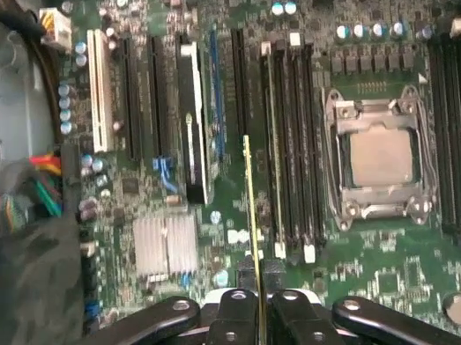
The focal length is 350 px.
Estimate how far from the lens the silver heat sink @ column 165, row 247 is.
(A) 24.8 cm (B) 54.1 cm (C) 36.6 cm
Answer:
A
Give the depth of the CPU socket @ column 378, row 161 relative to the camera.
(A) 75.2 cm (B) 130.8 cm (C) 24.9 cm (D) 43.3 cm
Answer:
C
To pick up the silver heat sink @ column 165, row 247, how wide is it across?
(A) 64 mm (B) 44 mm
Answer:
B
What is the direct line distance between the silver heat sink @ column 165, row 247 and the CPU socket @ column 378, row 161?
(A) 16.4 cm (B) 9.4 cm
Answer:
A
